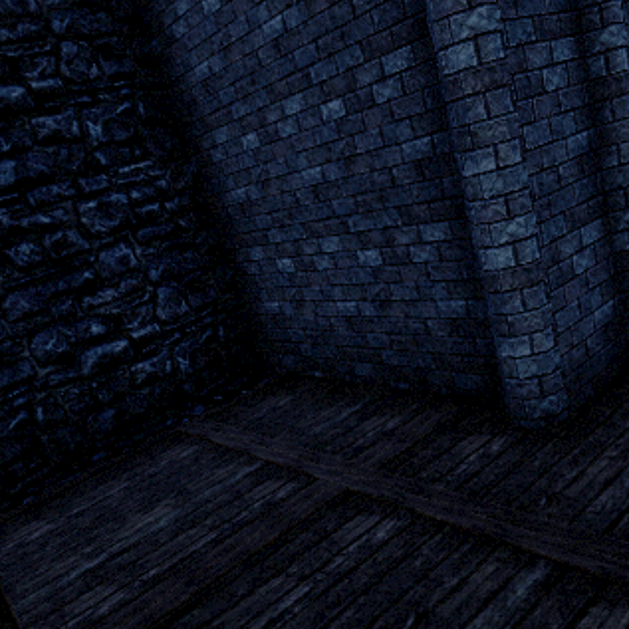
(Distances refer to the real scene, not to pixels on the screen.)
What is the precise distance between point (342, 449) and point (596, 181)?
3255mm

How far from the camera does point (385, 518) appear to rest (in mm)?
4556

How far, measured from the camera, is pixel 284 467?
19.0 feet

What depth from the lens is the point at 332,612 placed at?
3.74m

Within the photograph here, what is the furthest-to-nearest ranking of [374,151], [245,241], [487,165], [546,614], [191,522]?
[245,241] > [374,151] > [191,522] > [487,165] > [546,614]

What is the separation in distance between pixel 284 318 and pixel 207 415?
160 centimetres

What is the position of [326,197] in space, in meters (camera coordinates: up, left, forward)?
(1.23, -0.12, 6.84)

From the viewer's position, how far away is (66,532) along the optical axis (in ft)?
18.7

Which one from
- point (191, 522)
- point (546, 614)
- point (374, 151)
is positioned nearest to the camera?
point (546, 614)

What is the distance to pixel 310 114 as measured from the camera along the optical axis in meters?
6.58

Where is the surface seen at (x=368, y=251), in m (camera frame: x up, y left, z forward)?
(0.64, -0.55, 6.64)

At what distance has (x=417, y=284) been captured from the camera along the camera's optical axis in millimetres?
6269

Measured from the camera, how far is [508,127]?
4.78 m

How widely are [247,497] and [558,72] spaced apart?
4328 mm

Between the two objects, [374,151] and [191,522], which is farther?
[374,151]

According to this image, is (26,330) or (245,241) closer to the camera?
(26,330)

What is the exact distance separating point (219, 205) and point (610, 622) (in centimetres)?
673

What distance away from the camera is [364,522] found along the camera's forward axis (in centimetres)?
458

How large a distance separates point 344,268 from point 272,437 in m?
1.99

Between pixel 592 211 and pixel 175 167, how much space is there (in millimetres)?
5241

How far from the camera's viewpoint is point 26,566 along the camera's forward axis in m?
5.29

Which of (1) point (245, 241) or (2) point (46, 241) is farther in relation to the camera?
(1) point (245, 241)

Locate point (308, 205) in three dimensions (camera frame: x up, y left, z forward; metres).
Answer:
(1.19, 0.08, 7.11)
